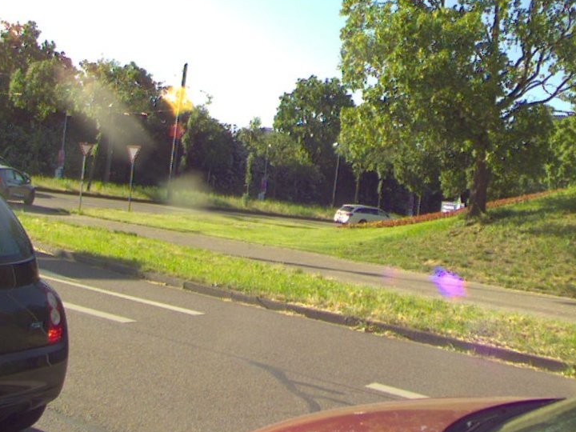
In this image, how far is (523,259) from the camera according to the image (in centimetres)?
1994

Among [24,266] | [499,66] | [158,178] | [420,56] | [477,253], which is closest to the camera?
[24,266]

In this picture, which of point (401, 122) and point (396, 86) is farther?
point (396, 86)

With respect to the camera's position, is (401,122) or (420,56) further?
(420,56)

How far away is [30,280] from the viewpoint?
14.3ft

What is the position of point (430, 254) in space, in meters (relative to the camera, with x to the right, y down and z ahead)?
(3.93, 1.02, 21.84)

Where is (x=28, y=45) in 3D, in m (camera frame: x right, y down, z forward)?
(-25.12, -15.91, 76.03)

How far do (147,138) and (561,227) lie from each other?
195ft

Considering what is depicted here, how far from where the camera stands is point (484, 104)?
66.0ft

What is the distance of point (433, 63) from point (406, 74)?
0.71m

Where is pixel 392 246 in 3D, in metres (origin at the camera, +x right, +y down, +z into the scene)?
(3.19, 0.91, 24.20)

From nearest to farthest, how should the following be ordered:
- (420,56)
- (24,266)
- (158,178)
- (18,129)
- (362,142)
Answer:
1. (24,266)
2. (420,56)
3. (362,142)
4. (18,129)
5. (158,178)

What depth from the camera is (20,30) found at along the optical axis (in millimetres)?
79009

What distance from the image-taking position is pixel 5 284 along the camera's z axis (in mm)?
4082

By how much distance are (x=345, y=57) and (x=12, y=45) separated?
197ft

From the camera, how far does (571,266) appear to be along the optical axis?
62.0ft

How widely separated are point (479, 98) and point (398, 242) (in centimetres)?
629

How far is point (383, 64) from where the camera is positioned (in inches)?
850

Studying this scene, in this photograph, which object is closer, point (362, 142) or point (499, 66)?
point (499, 66)

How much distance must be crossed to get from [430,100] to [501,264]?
5.48 meters

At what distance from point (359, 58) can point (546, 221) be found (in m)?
6.94

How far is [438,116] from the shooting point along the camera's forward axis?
849 inches

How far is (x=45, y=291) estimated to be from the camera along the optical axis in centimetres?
440
